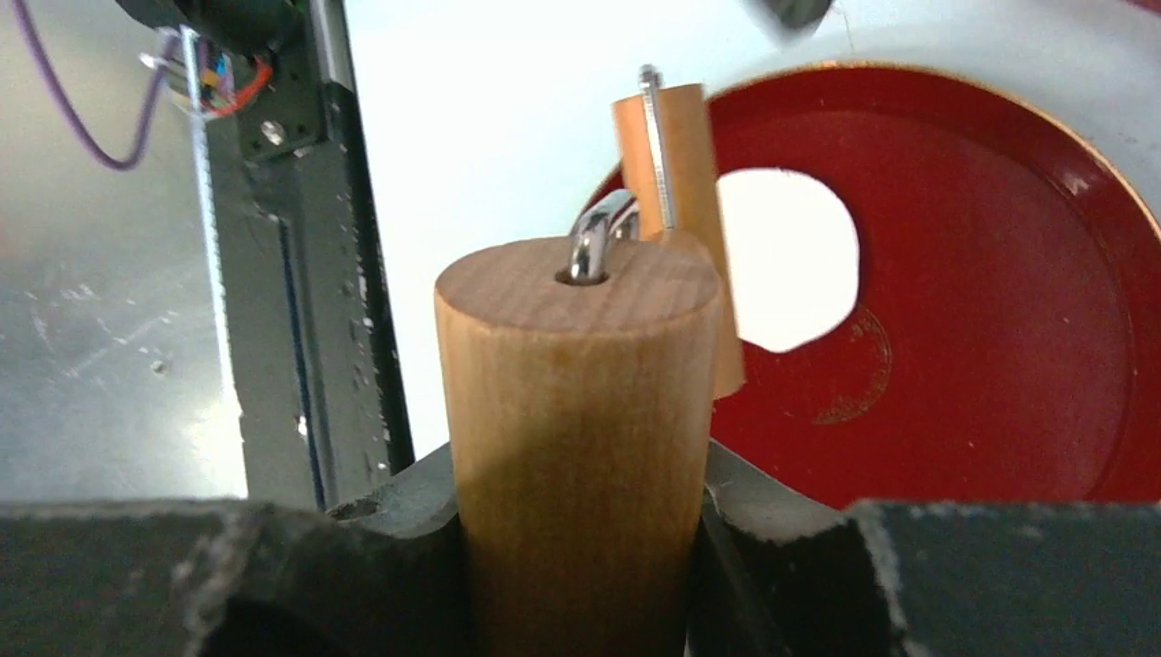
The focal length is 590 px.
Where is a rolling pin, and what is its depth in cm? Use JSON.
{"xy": [574, 342], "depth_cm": 6.3}
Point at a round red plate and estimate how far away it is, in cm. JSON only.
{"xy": [978, 393], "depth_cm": 29.5}
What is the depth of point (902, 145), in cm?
30.9
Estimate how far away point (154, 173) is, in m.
0.461
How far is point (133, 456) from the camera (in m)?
0.450
